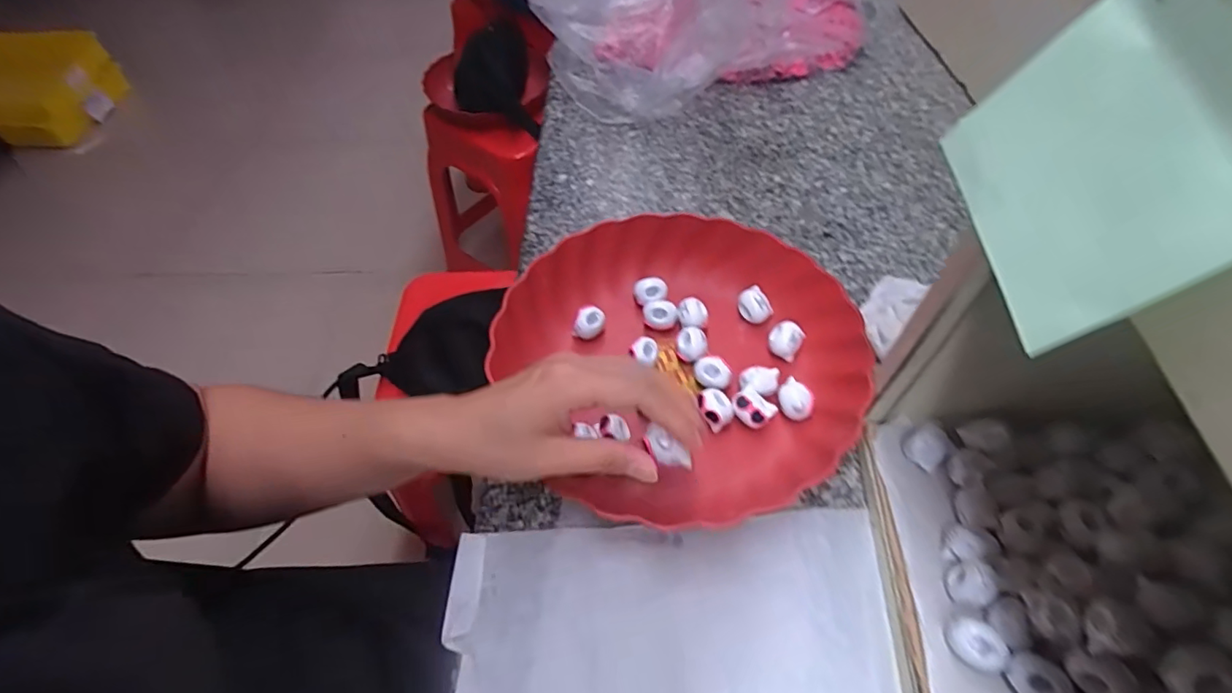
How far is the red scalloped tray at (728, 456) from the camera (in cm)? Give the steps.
Edge pixels: (485, 366), (875, 366)
True size ≈ 27.4 cm
Size in pixels = 875 - 485 = 390 px
Focal length ≈ 550 px
Distance from the camera = focal length · true size / size in pixels = 550 · 27.4 / 390 = 38.6 cm
